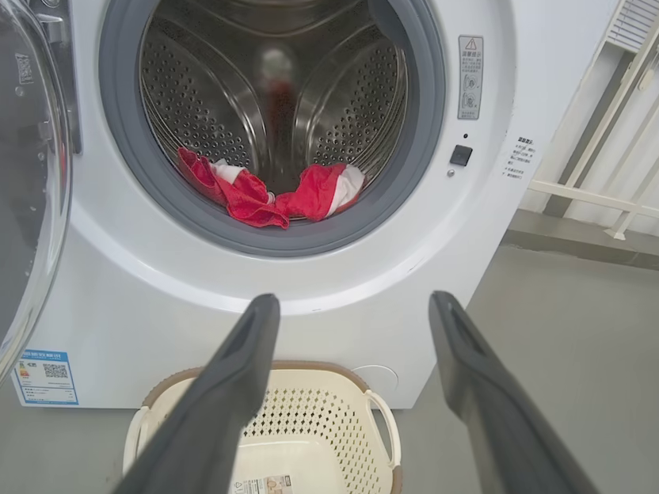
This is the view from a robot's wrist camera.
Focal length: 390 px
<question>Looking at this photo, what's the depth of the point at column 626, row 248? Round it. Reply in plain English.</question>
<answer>Along the camera's viewing axis, the point at column 626, row 248 is 1.63 meters out.</answer>
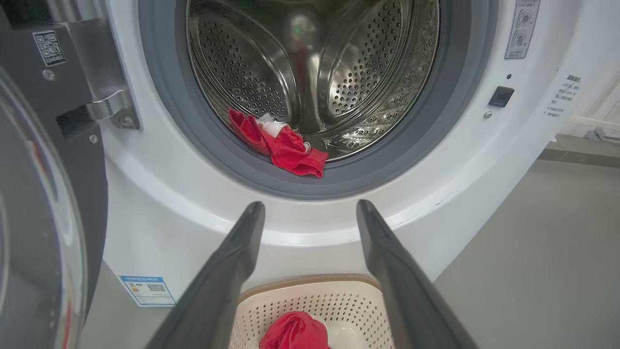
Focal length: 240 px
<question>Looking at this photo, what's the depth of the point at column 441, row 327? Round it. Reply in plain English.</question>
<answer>Along the camera's viewing axis, the point at column 441, row 327 is 0.05 meters out.</answer>
